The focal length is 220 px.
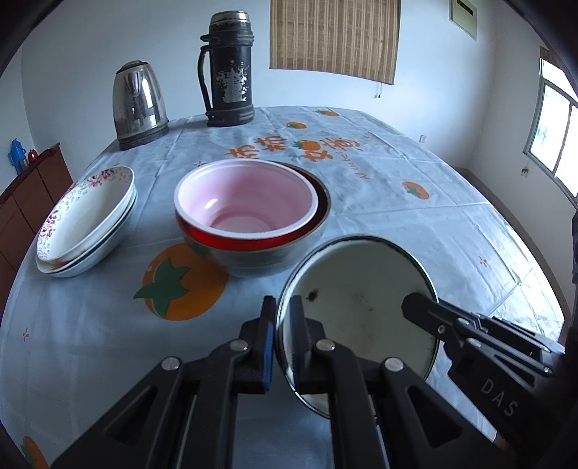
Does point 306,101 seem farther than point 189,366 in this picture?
Yes

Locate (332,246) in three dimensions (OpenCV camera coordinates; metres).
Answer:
(0.028, 0.000, 0.123)

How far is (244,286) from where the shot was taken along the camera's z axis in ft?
0.607

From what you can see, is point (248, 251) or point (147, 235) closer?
point (248, 251)

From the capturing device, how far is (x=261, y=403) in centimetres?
12.1

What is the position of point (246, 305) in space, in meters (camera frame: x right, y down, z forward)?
(-0.029, 0.047, 0.172)

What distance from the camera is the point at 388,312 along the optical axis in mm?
138

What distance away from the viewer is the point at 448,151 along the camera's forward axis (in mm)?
2080

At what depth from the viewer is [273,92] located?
1476 mm

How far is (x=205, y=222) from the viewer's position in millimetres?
198

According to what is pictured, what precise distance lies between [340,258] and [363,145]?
402 mm

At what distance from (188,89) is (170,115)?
0.268 m

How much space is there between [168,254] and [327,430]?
21.1 centimetres

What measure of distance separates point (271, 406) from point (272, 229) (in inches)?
6.19

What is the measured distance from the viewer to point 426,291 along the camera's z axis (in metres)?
0.118

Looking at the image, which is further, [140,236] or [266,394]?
[140,236]

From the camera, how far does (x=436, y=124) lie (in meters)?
1.802

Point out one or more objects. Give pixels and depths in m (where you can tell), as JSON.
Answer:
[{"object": "bench", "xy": [37, 191]}, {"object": "white enamel bowl", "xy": [361, 303], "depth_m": 0.147}, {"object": "steel bowl", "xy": [275, 253], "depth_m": 0.137}, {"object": "kettle", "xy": [139, 105], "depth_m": 0.389}, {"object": "stacked floral plates", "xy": [87, 217]}, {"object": "pink bowl", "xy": [246, 202], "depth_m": 0.223}]
